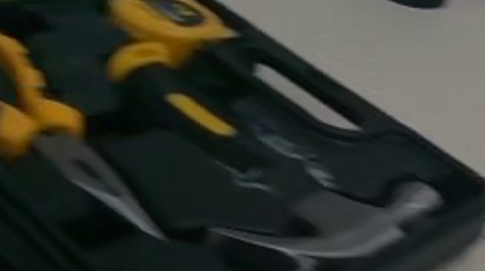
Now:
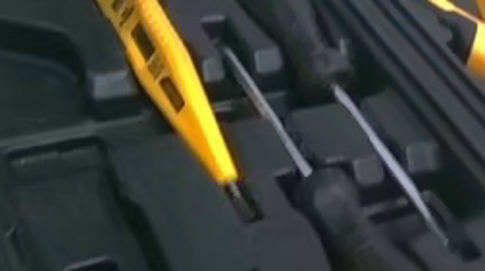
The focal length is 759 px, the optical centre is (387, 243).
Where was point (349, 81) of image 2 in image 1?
out of view
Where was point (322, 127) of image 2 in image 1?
out of view
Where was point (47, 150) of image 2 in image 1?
out of view
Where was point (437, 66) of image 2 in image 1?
out of view
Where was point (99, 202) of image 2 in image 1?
out of view
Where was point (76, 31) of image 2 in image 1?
out of view
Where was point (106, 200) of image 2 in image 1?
out of view
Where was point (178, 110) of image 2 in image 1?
out of view
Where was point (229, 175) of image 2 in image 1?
out of view
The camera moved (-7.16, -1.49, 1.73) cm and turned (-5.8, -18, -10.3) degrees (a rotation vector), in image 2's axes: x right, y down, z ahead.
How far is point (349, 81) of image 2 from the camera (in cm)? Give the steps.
In image 1: out of view, so can't triangulate
Depth by eye ≈ 25.9 cm
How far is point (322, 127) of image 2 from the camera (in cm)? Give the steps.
In image 1: out of view, so can't triangulate
Depth by eye ≈ 24.0 cm
